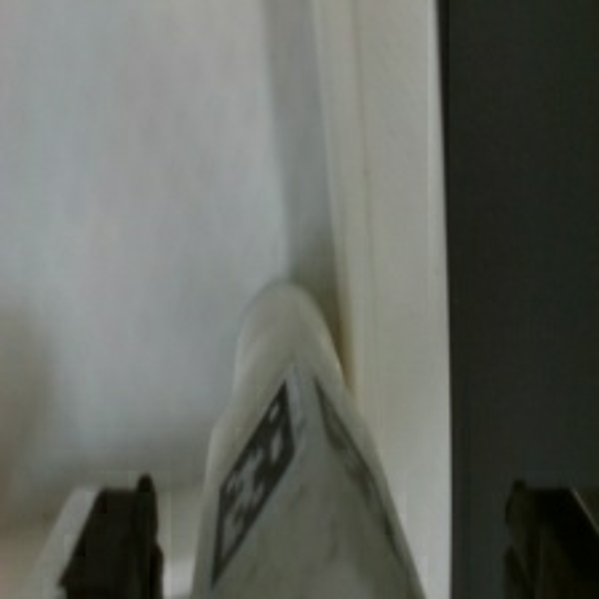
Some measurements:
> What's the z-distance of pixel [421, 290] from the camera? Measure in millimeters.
115mm
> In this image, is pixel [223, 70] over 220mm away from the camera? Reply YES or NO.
NO
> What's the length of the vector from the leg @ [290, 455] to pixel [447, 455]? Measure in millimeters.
66mm
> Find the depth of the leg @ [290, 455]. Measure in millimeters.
74mm
